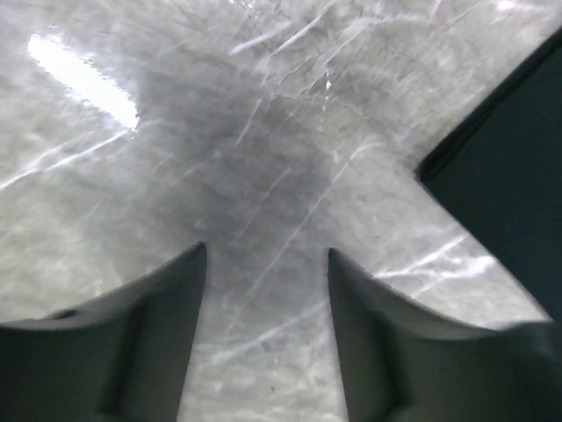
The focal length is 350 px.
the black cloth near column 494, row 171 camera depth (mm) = 170
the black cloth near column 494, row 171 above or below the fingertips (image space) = above
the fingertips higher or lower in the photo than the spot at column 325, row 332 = higher
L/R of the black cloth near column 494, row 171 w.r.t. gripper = right
